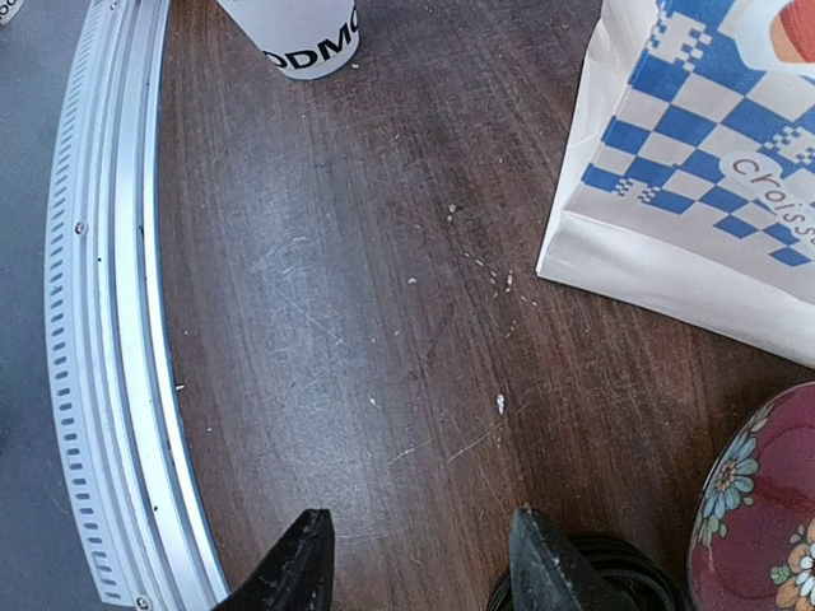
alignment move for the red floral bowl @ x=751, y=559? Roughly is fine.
19 centimetres to the right; 11 centimetres down
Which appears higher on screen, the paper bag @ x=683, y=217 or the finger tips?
the paper bag @ x=683, y=217
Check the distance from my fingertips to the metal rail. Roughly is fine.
about 23 centimetres
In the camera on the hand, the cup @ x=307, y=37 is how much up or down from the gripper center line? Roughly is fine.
14 centimetres up
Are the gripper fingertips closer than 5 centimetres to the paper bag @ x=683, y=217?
no
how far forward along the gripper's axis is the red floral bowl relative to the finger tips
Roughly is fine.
about 3 centimetres
